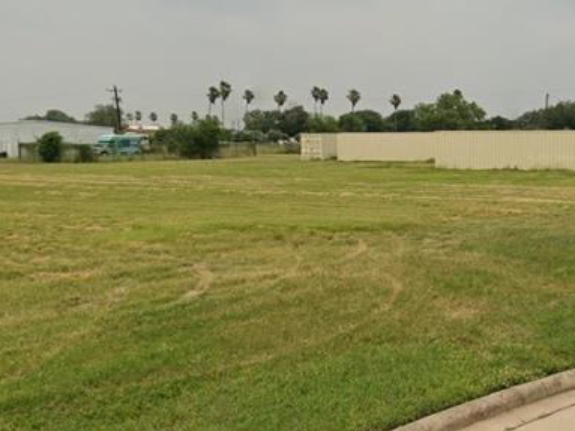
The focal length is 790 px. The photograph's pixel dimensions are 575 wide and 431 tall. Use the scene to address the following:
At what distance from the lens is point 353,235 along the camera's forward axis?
11.6m

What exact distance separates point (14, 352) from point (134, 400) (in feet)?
4.71

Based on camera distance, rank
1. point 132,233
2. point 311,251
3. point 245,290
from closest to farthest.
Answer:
point 245,290
point 311,251
point 132,233

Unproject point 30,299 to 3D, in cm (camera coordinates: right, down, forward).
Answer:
(-221, 74, 735)

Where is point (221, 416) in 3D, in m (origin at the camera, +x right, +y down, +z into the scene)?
(-0.32, 1.04, 4.18)

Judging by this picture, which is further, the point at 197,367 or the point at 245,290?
the point at 245,290

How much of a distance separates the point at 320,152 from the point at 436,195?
112 feet

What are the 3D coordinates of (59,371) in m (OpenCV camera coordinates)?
(-1.36, 0.95, 5.06)

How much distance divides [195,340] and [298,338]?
0.71 metres

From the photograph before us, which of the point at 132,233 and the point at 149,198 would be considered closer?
the point at 132,233

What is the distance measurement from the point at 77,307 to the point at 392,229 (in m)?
6.35

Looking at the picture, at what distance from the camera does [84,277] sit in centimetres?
847

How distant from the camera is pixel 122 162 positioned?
56311 mm

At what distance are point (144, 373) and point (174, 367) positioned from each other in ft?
0.64

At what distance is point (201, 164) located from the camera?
4971cm

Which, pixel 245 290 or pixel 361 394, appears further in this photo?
pixel 245 290

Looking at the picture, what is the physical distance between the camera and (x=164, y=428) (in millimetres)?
4077

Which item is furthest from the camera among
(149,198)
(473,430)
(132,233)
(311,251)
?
(149,198)

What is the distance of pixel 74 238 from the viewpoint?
1213 centimetres

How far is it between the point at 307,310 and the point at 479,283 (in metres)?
1.82

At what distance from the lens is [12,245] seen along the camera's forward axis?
11.4 meters

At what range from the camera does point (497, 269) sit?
7924 millimetres

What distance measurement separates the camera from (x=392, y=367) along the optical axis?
15.8 feet
